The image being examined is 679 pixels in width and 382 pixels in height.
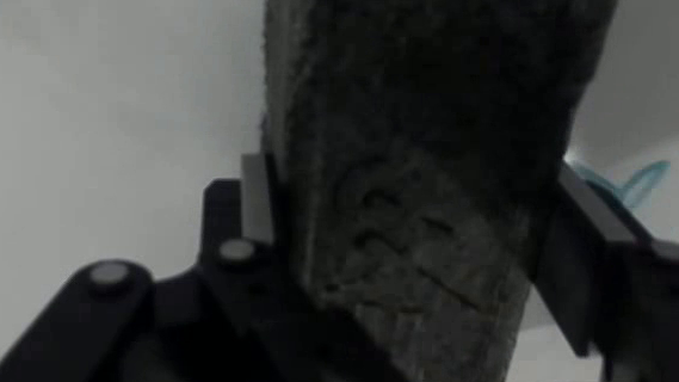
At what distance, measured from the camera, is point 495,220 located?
0.583ft

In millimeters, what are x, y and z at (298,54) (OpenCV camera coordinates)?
(-8, -26, 152)

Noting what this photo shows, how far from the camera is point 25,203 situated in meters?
0.21

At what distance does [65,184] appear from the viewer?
0.696 feet

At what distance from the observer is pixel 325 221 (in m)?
0.17

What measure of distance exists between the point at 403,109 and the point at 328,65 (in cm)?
1.8

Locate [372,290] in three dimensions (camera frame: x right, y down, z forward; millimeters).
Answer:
(7, 21, 184)

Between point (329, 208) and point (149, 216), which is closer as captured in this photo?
point (329, 208)

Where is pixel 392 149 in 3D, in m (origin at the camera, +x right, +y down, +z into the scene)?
(0.010, -0.008, 0.165)

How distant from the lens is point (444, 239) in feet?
0.59

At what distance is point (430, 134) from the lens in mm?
164

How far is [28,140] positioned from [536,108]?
125 millimetres

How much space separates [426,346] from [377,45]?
77 millimetres

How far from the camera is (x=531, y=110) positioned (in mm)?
164

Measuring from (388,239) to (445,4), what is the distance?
0.05 meters

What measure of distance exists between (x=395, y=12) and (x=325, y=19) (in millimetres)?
13

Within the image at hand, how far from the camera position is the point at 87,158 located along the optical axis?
209mm

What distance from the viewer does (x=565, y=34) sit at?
6.10 inches

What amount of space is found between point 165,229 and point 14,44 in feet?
0.21
